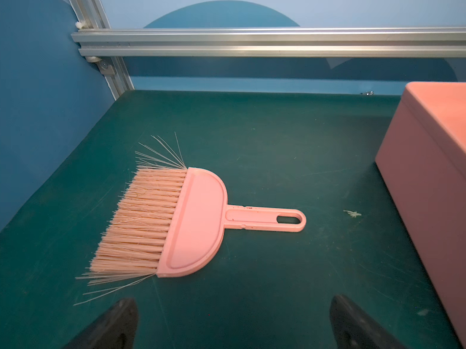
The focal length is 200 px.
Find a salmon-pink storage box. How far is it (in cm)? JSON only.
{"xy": [454, 243], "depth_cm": 14.0}
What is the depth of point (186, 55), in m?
0.350
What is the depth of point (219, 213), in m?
0.199
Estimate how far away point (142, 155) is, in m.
0.263
